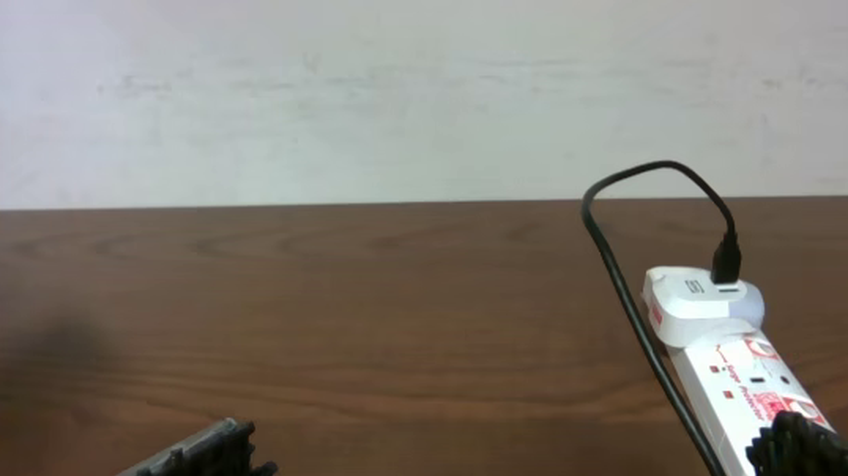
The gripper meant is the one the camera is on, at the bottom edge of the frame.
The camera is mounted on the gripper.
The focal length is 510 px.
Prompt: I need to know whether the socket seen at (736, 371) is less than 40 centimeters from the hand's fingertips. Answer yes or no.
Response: Yes

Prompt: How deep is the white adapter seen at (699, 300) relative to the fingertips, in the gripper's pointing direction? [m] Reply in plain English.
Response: The approach depth from the fingertips to the white adapter seen at (699, 300) is about 0.230 meters.

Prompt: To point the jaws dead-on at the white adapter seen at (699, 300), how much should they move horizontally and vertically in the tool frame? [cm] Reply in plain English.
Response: To line the gripper up with the white adapter seen at (699, 300) in its own frame, it should move 13.3 centimeters to the right and 8.0 centimeters down.

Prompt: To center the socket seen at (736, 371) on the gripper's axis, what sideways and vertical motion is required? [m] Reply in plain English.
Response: The in-plane displacement from the gripper axis to the socket seen at (736, 371) amounts to 0.150 meters to the right and 0.112 meters down.

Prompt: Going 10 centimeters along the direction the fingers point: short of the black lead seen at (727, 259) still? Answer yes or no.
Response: Yes

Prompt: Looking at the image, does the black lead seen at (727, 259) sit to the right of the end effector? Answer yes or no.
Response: Yes

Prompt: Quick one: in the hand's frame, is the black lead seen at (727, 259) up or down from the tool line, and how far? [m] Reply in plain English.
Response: For the arm to point straight at the black lead seen at (727, 259), its up/down shift in the gripper's frame is 0.057 meters down.

